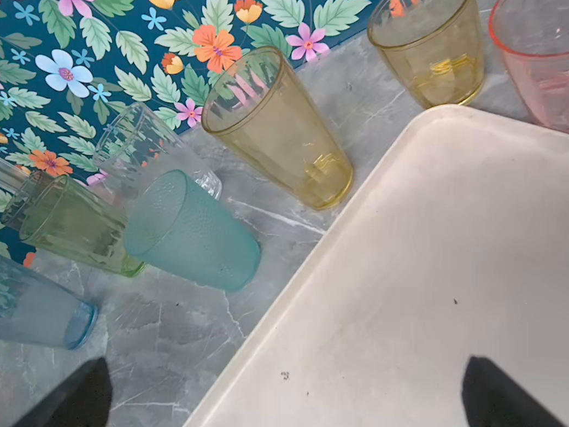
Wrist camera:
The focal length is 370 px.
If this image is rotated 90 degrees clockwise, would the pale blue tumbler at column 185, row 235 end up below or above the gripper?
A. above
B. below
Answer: A
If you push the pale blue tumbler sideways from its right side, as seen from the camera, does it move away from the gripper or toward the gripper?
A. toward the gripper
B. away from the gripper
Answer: B
